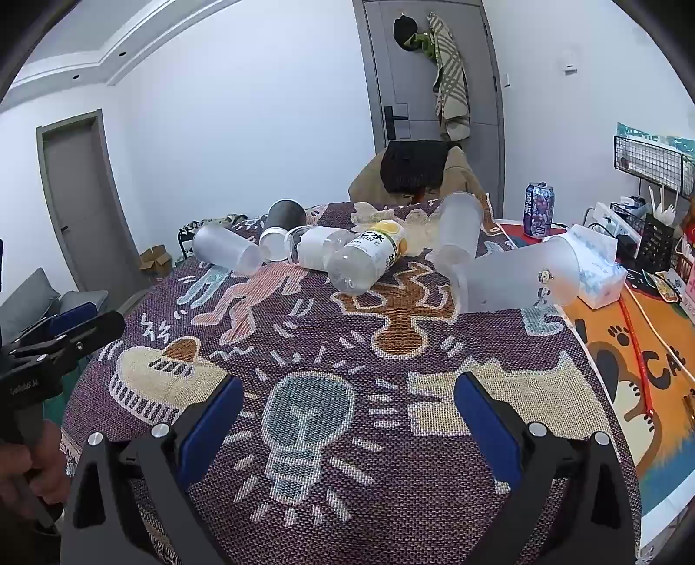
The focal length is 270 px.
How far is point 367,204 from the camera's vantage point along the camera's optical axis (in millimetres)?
591

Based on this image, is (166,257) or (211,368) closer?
(211,368)

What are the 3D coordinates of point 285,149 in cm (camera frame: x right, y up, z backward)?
(-43.2, 103.7, -162.8)

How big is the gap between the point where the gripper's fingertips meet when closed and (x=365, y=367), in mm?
119

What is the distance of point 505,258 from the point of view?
260 millimetres

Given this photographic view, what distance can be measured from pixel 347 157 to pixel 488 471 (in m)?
1.821

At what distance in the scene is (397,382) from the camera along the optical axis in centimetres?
22.6

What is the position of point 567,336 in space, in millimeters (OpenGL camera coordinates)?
(241, -42, -215)

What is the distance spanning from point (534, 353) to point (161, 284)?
1.949 feet

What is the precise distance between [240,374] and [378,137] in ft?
5.618

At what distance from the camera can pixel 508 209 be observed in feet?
4.960

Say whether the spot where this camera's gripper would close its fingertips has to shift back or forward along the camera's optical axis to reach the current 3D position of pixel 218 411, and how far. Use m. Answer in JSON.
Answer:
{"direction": "back", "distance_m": 0.047}

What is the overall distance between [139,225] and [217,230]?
259.6cm

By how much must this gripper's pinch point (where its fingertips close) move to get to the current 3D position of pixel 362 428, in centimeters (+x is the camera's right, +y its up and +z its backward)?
(1.1, -6.6, -6.4)

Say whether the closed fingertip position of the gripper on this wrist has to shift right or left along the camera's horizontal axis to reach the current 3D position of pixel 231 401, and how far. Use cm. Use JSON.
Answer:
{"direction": "left", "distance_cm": 4.7}

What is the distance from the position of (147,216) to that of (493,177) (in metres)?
3.073

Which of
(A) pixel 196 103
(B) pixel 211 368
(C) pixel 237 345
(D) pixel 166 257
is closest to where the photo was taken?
(B) pixel 211 368

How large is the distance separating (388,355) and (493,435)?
183mm

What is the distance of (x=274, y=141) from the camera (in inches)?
62.96

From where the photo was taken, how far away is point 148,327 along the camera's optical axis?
13.32 inches

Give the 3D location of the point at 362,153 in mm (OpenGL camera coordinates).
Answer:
(98, 960, -1585)

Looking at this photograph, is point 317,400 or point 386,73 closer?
point 317,400

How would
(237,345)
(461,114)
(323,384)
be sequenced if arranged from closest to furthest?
(323,384)
(237,345)
(461,114)

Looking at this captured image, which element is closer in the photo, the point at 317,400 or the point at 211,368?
the point at 317,400

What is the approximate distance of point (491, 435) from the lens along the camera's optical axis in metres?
0.073

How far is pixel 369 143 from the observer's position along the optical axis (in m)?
1.541

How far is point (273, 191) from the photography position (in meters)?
1.815
